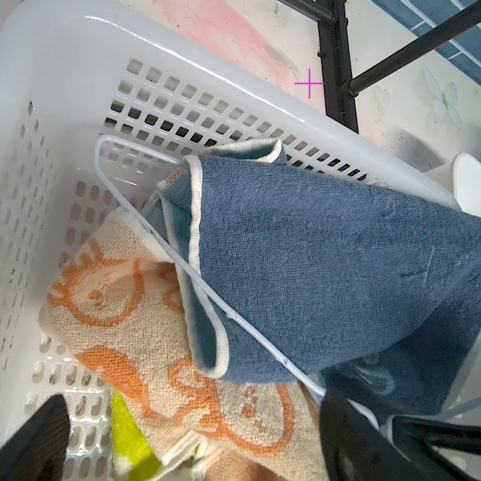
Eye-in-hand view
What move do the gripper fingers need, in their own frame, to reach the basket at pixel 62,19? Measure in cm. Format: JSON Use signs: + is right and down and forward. {"right_cm": -5.4, "down_cm": -9.4, "forward_cm": 8.9}
